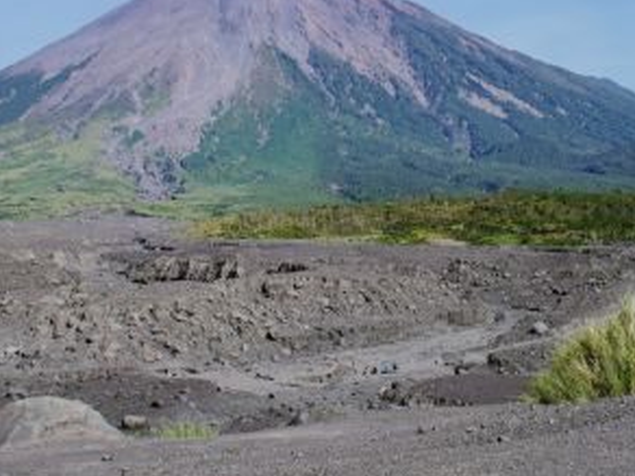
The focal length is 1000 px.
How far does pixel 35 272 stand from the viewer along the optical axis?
138 feet

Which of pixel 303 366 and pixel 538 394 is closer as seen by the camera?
pixel 538 394

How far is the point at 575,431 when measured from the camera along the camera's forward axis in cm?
1025

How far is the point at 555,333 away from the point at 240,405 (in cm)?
965

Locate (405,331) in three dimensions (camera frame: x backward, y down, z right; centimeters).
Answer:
(-2794, 254, 247)

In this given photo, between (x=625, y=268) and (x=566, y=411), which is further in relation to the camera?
(x=625, y=268)

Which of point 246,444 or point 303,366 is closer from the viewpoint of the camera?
point 246,444

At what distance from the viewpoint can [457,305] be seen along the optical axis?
31.2 m

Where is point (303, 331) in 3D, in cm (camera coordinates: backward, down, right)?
(-2699, 243, -33)

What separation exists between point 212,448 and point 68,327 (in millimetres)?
14785

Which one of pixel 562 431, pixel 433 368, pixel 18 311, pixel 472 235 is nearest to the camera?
pixel 562 431

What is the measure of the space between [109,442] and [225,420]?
16.6 feet

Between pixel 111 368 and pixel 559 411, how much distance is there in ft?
44.0

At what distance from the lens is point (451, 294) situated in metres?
32.9

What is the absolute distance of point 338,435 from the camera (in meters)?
12.0

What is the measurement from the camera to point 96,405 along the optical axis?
19059 mm

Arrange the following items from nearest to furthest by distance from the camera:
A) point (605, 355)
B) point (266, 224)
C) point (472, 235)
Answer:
point (605, 355) → point (472, 235) → point (266, 224)

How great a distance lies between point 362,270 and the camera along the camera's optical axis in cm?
3609

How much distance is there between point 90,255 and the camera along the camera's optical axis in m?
56.0

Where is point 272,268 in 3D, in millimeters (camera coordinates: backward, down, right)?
(-41091, 1181, -1737)

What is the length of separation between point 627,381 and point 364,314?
52.9ft

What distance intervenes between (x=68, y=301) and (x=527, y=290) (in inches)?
609

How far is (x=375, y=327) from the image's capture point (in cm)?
2779
